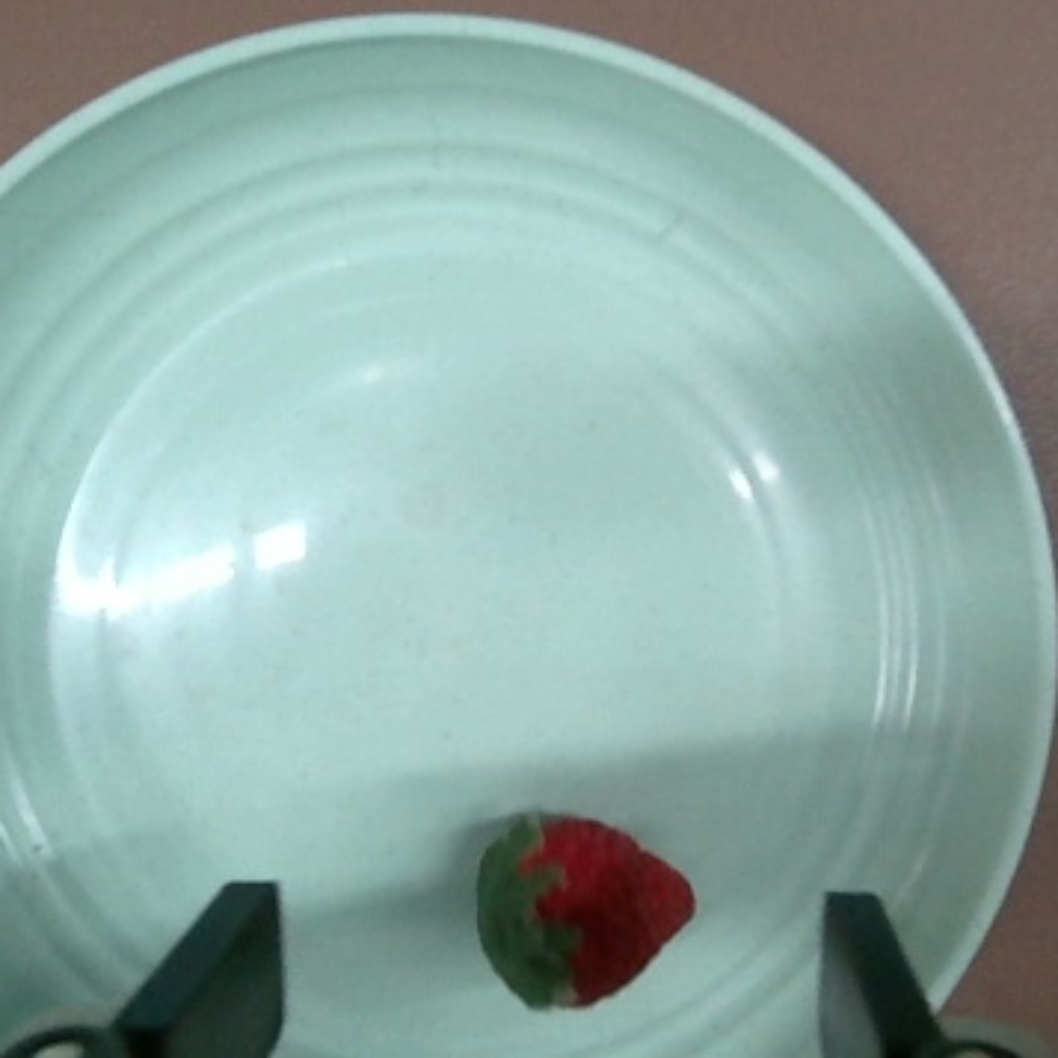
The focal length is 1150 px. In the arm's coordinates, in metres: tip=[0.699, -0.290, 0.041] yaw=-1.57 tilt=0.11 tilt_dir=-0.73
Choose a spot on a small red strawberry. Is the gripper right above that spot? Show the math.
Small red strawberry: at (576, 905)
Going straight down, the gripper lands at: (550, 939)
Offset right in the picture ≈ 0.004 m
Offset up in the picture ≈ 0.005 m
Picture right, in the arm's axes = (cos(yaw), sin(yaw)) = (cos(-1.57), sin(-1.57)) = (0.001, -1.000)
Picture up, in the arm's axes = (-sin(yaw), cos(yaw)) = (1.000, 0.001)
Move = offset right × picture right + offset up × picture up = 0.004 × (0.001, -1.000) + 0.005 × (1.000, 0.001) = (0.005, -0.004) m
New position = tip + move = (0.699, -0.290) + (0.005, -0.004) = (0.704, -0.294) m
Length of the move = √(0.005² + (-0.004)²) = 0.006 m
Lined up (within 0.02 m)? 0.006 < 0.02, so yes
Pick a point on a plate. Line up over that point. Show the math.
Plate: at (419, 431)
Going straight down, the gripper lands at: (550, 939)
Offset right in the picture ≈ -0.021 m
Offset up in the picture ≈ 0.081 m
Picture right, in the arm's axes = (cos(yaw), sin(yaw)) = (cos(-1.57), sin(-1.57)) = (0.001, -1.000)
Picture up, in the arm's axes = (-sin(yaw), cos(yaw)) = (1.000, 0.001)
Move = offset right × picture right + offset up × picture up = -0.021 × (0.001, -1.000) + 0.081 × (1.000, 0.001) = (0.081, 0.021) m
New position = tip + move = (0.699, -0.290) + (0.081, 0.021) = (0.780, -0.269) m
Length of the move = √(0.081² + 0.021²) = 0.084 m
Lined up before moving (within 0.02 m)? 0.084 ≥ 0.02, so no
